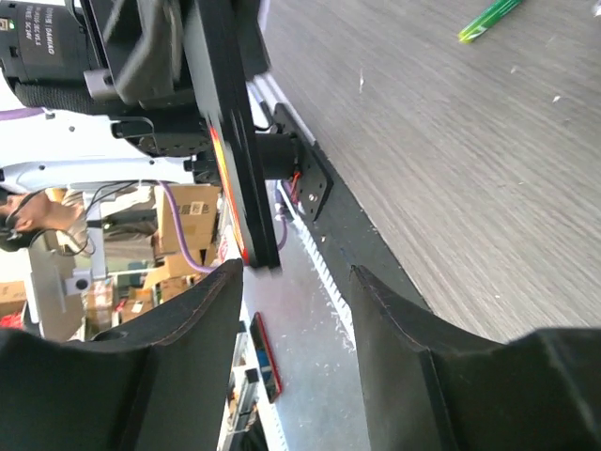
Prompt: What's the distance from my viewpoint to the spot at <564, 416>, in centimeters?
Response: 3.4

Prompt: Which of the spot at <185, 313> and the spot at <253, 345> is the camera farther from?
Response: spot at <253, 345>

Prompt: i need the depth for the spot at <192, 401>
Use centimeters.
Response: 8.2

Prompt: Estimate the distance between the camera and the spot at <314, 132>. Use centimeters.
Response: 46.4

Prompt: Could you figure out which of the spot at <189, 136> and the spot at <290, 82> is farther away?
Response: spot at <290, 82>

